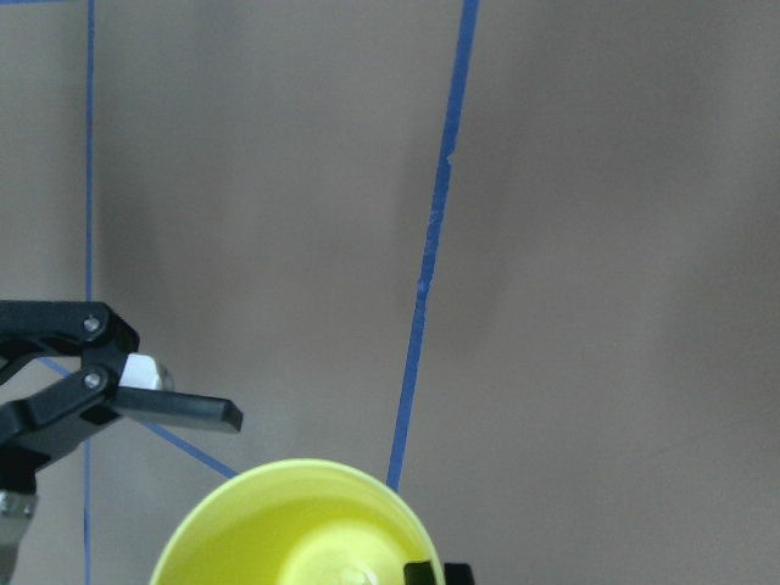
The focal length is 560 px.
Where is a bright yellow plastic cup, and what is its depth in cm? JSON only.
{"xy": [294, 521], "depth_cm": 18.9}
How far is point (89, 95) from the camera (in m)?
0.54
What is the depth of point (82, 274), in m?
0.59
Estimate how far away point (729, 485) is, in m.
0.28
